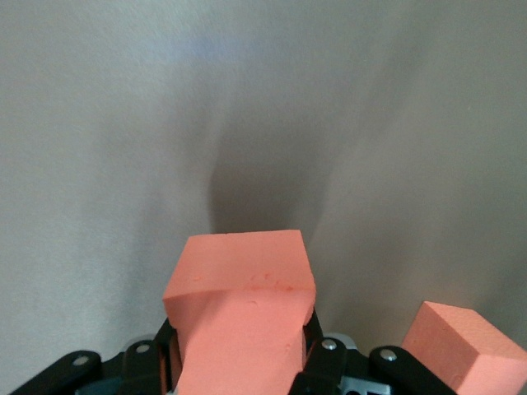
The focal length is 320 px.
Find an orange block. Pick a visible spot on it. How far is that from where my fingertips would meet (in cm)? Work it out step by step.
Where the fingertips would meet: at (244, 314), depth ≈ 16.4 cm
Orange block: at (239, 298), depth ≈ 12.5 cm
Ahead = object depth - fingertip depth = 12.5 - 16.4 = -3.9 cm
Right of the fingertips ≈ 0.1 cm
Down from the fingertips ≈ -2.1 cm
Distance = sqrt(ahead^2 + right^2 + down^2) = sqrt((-3.9)^2 + 0.1^2 + (-2.1)^2) = 4.4 cm
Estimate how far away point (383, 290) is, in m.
0.258
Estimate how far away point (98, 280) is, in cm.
20.5
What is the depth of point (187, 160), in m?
0.193
